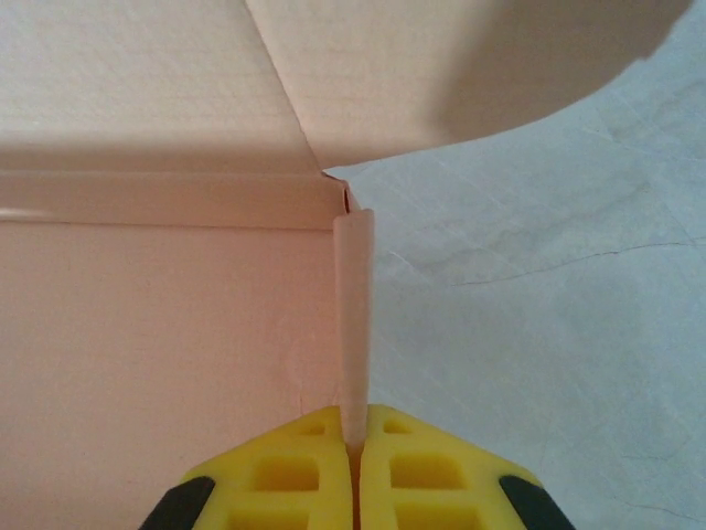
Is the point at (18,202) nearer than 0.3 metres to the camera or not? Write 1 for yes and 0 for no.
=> 1
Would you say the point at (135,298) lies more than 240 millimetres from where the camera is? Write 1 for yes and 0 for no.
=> 0
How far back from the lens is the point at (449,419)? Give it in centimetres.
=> 18.0 centimetres
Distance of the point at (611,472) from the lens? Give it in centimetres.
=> 15.2 centimetres
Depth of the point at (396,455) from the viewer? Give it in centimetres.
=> 7.1 centimetres
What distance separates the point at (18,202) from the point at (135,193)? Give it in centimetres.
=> 4.2 centimetres
